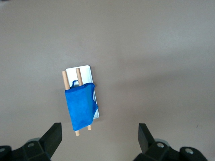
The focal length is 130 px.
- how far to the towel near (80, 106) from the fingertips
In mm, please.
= 315
